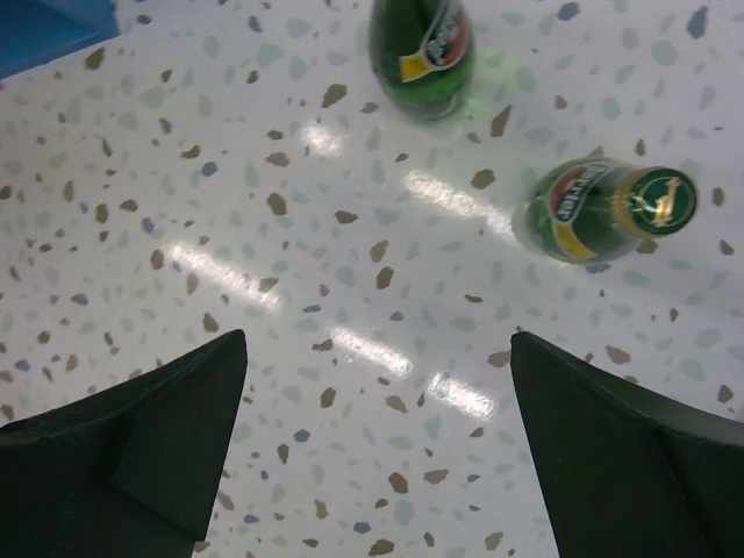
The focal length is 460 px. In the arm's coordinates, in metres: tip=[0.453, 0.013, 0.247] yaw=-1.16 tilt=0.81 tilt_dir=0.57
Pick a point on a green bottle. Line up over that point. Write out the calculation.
Green bottle: pixel (422, 51)
Where the gripper would land: (427, 286)
Offset right in the image ≈ 0.005 m
Offset up in the image ≈ 0.135 m
Image right, in the arm's axes = (cos(yaw), sin(yaw)) = (cos(-1.16), sin(-1.16)) = (0.399, -0.917)
Image up, in the arm's axes = (-sin(yaw), cos(yaw)) = (0.917, 0.399)
Move = offset right * image right + offset up * image up = 0.005 * (0.399, -0.917) + 0.135 * (0.917, 0.399) = (0.126, 0.049) m
Target = tip + move = (0.453, 0.013) + (0.126, 0.049) = (0.579, 0.062) m
Distance to move = sqrt(0.126^2 + 0.049^2) = 0.135 m
Lined up before moving (within 0.02 m)? 0.135 >= 0.02, so no
